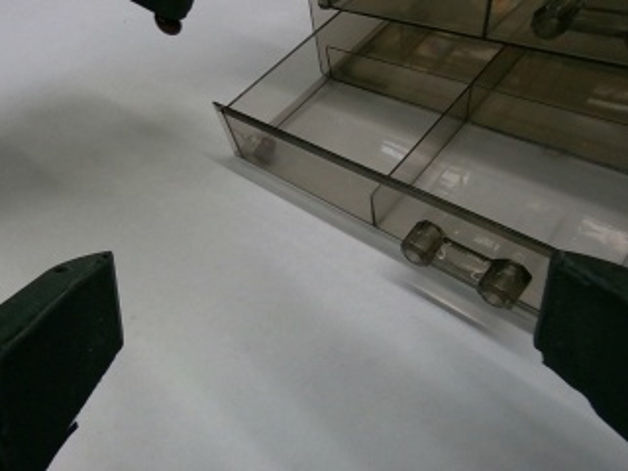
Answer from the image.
Q: The pulled-out drawer located at (462, 185): more than 0.1 m from the lens or not?
A: yep
Q: Could you estimate how far pixel (495, 73) is from the camera?
A: 0.162 m
Q: Tell me how far into the scene pixel (603, 440) sits, measured from the camera.
A: 0.107 m
Q: How far is pixel (187, 112) from me, looking through this camera?
A: 0.223 m
Q: Which would the camera see as farther away: pixel (36, 144) or pixel (577, 148)?
A: pixel (36, 144)
Q: 0.2 m — is pixel (450, 320) closer than that to the camera?
A: yep
Q: I want to know how far pixel (195, 218) is from the camera.
A: 0.174 m
